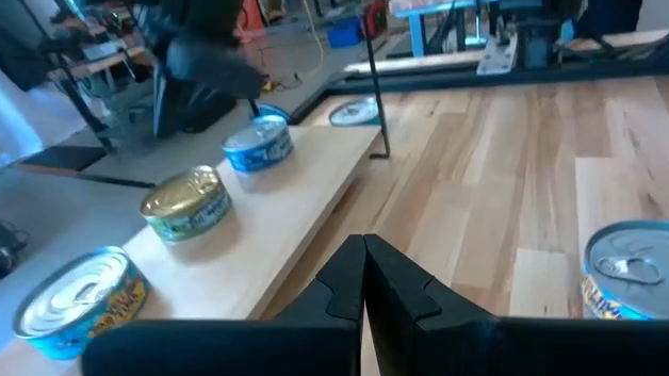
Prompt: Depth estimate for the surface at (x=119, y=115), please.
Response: 326.9 cm

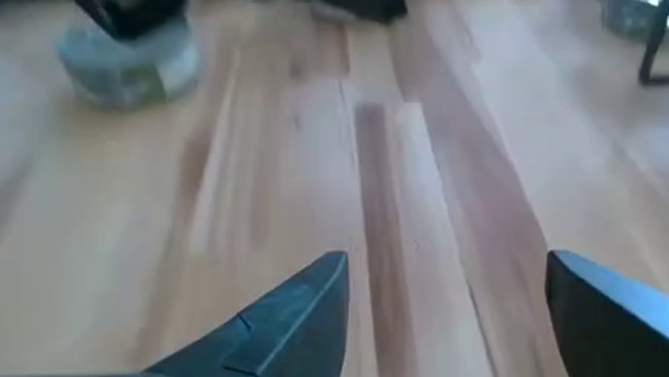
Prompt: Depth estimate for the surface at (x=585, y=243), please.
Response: 23.2 cm

